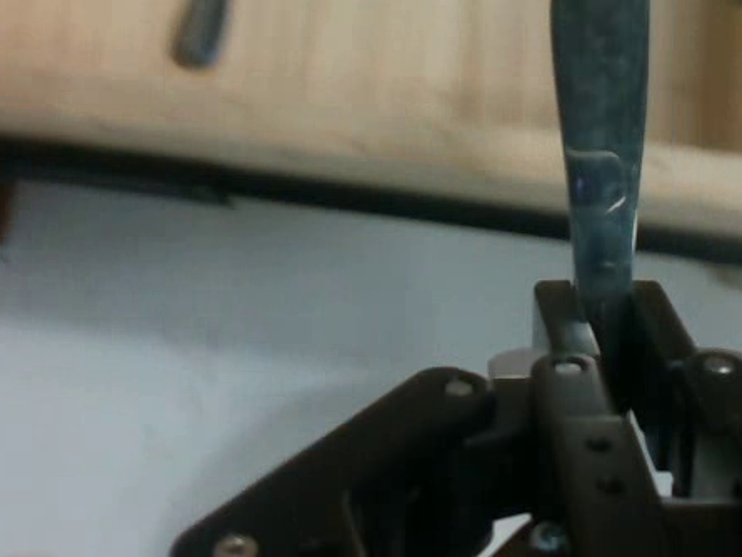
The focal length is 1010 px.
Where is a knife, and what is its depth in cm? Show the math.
Pixel: (601, 39)
Opposite edges: (553, 71), (647, 72)
Size in the image = √((647 - 553)² + (72 - 71)²) = 94 px
Physical size ≈ 1.5 cm
Distance from the camera = focal length × physical size / size in the image = 1010 × 1.5 / 94 = 16.1 cm
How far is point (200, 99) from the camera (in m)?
0.29
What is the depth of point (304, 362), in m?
0.38
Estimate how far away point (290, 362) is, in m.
0.38
